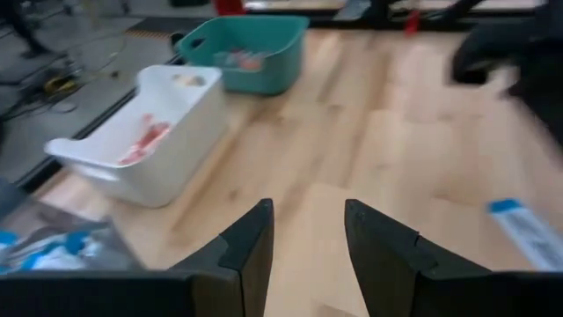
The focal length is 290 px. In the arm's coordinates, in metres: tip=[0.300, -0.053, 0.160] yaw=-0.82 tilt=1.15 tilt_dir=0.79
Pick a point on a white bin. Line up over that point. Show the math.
White bin: pixel (140, 132)
Spot straight below the gripper: below the picture
Offset right in the picture ≈ -0.240 m
Offset up in the picture ≈ 0.268 m
Picture right, in the arm's axes = (cos(yaw), sin(yaw)) = (cos(-0.82), sin(-0.82)) = (0.682, -0.731)
Picture up, in the arm's axes = (-sin(yaw), cos(yaw)) = (0.731, 0.682)
Move = offset right × picture right + offset up × picture up = -0.240 × (0.682, -0.731) + 0.268 × (0.731, 0.682) = (0.032, 0.358) m
New position = tip + move = (0.300, -0.053) + (0.032, 0.358) = (0.332, 0.305) m
Distance to move = √(0.032² + 0.358²) = 0.359 m
Already lined up (within 0.02 m)? 0.359 ≥ 0.02, so no
